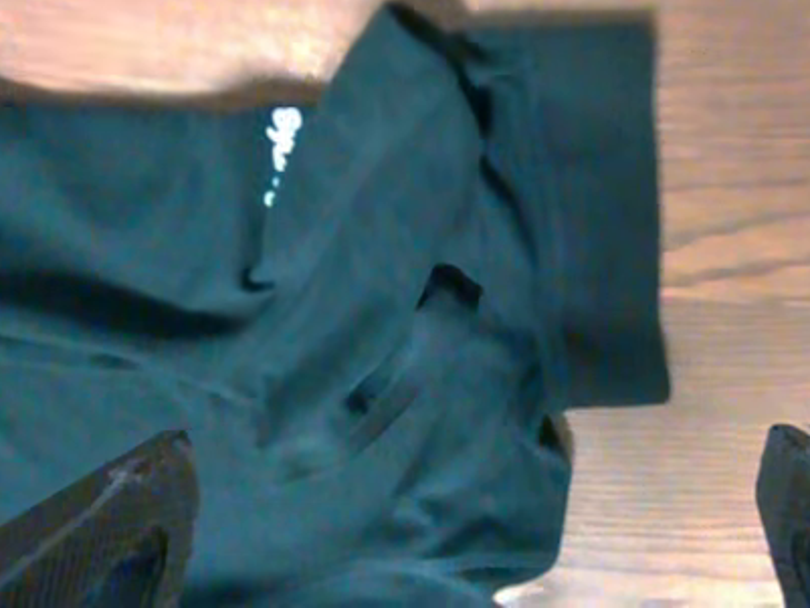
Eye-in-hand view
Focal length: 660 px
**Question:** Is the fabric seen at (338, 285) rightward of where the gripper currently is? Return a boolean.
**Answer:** false

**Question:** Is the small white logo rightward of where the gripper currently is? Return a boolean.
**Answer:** false

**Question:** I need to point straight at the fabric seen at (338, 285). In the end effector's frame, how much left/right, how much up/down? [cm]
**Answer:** left by 6.9 cm, then down by 8.6 cm

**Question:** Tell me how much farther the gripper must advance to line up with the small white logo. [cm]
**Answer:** 23.2 cm

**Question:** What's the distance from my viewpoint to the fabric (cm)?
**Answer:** 32.9 cm

